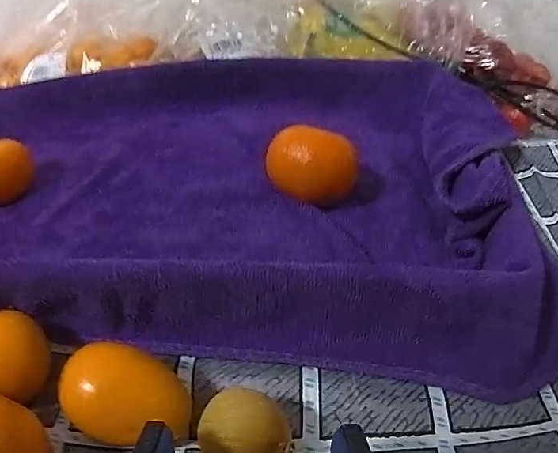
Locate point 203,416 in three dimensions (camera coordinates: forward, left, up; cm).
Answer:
(12.9, 2.1, -5.3)

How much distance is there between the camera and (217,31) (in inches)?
13.63

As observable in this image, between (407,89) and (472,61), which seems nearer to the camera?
(407,89)

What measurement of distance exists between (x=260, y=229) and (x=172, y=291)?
0.07 meters

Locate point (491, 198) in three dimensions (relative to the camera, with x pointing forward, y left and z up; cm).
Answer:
(17.8, -8.2, 1.4)

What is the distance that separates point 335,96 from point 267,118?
0.05 m

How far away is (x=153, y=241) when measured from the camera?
8.45 inches

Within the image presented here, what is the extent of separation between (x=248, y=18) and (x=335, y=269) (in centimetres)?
26.4

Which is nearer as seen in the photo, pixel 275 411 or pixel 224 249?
pixel 275 411

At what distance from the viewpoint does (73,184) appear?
25.6 centimetres

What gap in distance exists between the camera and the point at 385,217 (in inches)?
8.68

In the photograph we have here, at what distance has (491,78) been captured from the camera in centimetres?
31.3

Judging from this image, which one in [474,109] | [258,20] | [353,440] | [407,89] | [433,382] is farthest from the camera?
[258,20]

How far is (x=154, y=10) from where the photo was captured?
372 millimetres

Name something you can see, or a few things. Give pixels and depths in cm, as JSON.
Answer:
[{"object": "oval orange fruit", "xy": [125, 392], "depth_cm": 13.0}, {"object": "purple towel", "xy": [165, 232], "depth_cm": 21.9}, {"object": "yellow-green fruit", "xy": [244, 436], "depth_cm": 12.1}]

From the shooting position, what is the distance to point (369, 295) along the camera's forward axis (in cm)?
14.7

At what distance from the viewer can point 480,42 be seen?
0.32m

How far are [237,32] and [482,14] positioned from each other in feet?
0.62
